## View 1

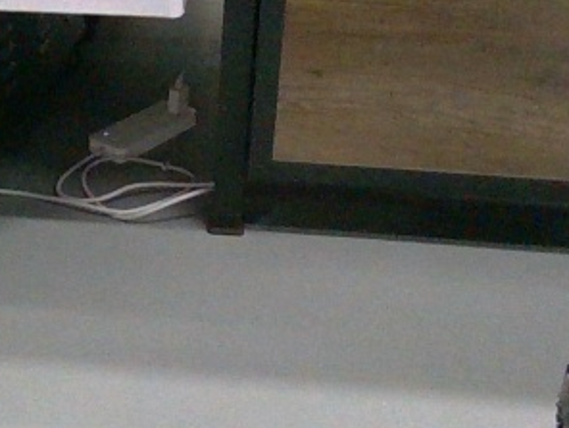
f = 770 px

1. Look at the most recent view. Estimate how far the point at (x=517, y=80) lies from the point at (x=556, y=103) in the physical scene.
Around 6.2 cm
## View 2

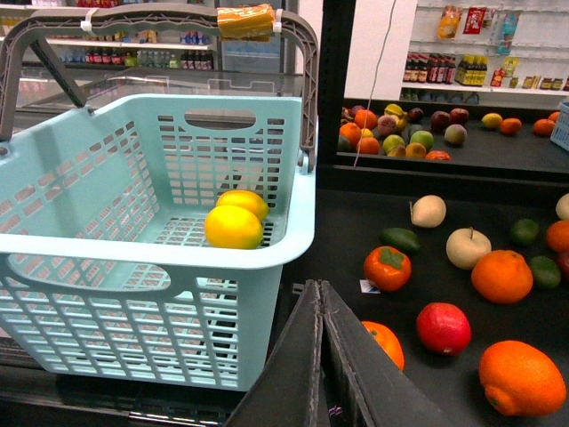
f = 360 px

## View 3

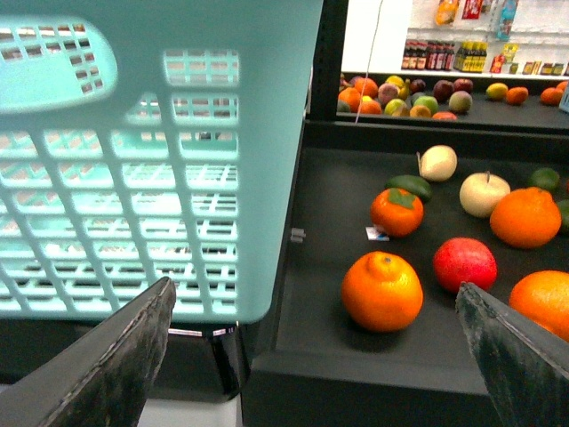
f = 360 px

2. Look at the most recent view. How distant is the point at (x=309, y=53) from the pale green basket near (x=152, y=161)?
Around 7.8 cm
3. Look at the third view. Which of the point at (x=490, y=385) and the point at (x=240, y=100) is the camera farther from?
The point at (x=240, y=100)
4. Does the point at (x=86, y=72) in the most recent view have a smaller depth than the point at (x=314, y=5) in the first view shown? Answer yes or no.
Yes
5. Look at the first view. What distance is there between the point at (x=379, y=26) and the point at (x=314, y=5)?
Around 8.3 cm
